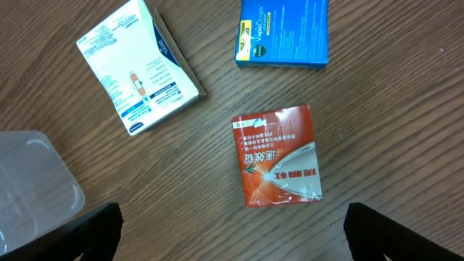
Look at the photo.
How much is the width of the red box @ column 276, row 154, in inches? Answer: The estimated width of the red box @ column 276, row 154 is 2.7 inches.
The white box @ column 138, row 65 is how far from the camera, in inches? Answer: The camera sees the white box @ column 138, row 65 at a depth of 8.7 inches.
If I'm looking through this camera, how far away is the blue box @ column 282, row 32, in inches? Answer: The camera is separated from the blue box @ column 282, row 32 by 8.0 inches.
